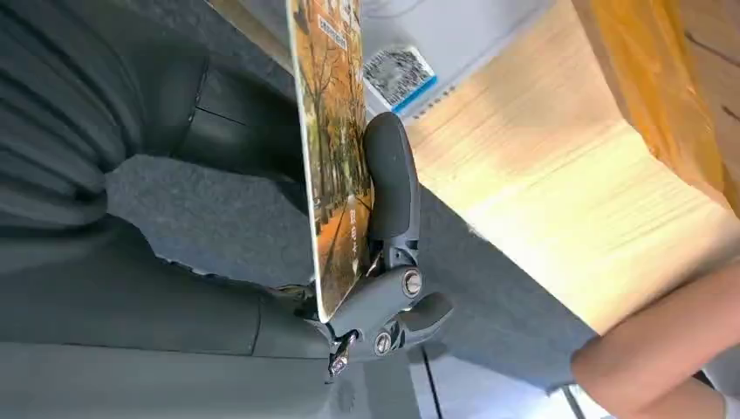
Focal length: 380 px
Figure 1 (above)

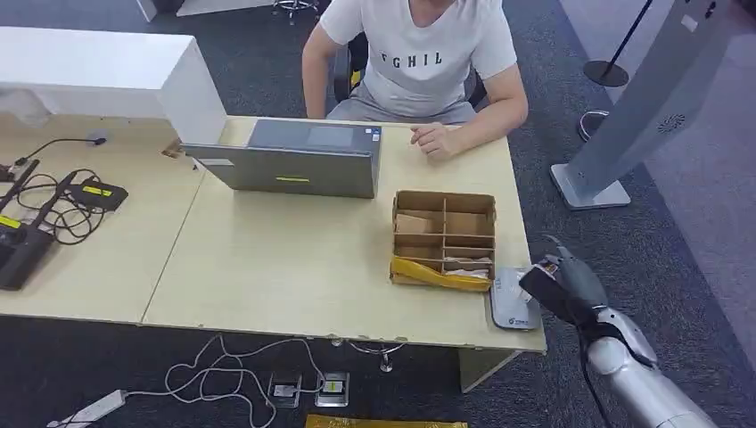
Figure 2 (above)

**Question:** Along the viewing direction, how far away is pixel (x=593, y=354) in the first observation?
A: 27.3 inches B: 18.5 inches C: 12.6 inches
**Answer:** B

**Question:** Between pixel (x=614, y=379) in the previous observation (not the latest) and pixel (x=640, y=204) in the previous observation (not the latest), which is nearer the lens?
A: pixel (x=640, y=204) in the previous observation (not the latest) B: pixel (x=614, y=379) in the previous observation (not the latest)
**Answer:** A

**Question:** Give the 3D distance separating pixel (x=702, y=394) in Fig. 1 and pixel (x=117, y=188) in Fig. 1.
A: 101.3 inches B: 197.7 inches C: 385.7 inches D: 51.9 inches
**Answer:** D

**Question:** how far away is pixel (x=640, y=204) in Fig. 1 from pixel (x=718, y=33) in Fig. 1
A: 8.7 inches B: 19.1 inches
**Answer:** A

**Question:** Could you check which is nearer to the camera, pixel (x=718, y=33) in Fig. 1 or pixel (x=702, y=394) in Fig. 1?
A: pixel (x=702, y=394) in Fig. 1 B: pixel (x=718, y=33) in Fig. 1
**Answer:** B

